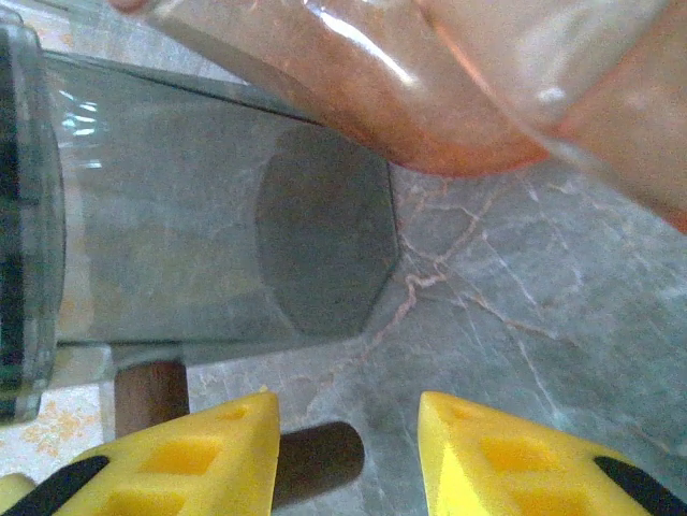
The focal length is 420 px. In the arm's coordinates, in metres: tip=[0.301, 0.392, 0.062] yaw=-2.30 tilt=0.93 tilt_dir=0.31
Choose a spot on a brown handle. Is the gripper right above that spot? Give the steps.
Brown handle: at (323, 453)
Where the gripper would land: (461, 372)
Gap right in the picture ≈ -0.027 m
Gap up in the picture ≈ -0.024 m
Picture right, in the arm's axes = (cos(yaw), sin(yaw)) = (cos(-2.30), sin(-2.30)) = (-0.666, -0.746)
Picture up, in the arm's axes = (-sin(yaw), cos(yaw)) = (0.746, -0.666)
Move = gap right × picture right + gap up × picture up = -0.027 × (-0.666, -0.746) + (-0.024) × (0.746, -0.666) = (0.000, 0.036) m
Goal = tip + move = (0.301, 0.392) + (0.000, 0.036) = (0.301, 0.428) m
Length of the move = √(0.000² + 0.036²) = 0.036 m
Lined up (within 0.02 m)? 0.036 ≥ 0.02, so no
